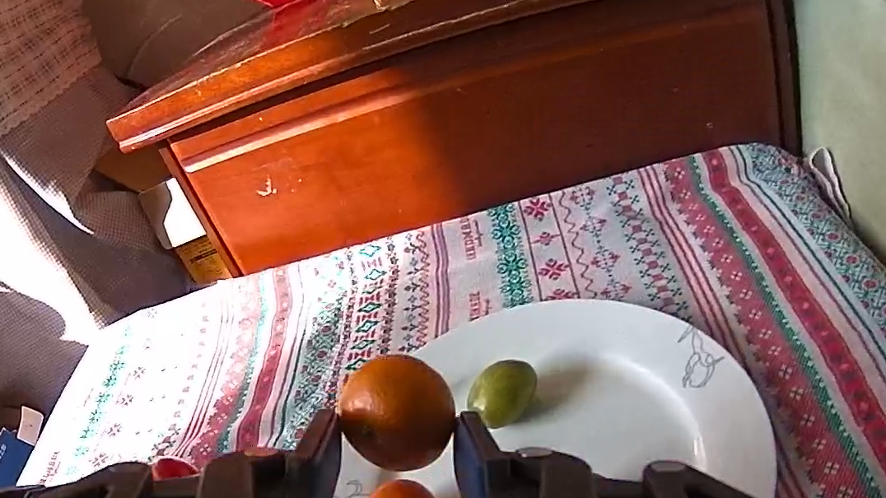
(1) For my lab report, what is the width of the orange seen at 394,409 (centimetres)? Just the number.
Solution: 2.8
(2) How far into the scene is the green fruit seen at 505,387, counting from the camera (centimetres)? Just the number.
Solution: 27.1
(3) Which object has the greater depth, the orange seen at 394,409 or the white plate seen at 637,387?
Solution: white plate
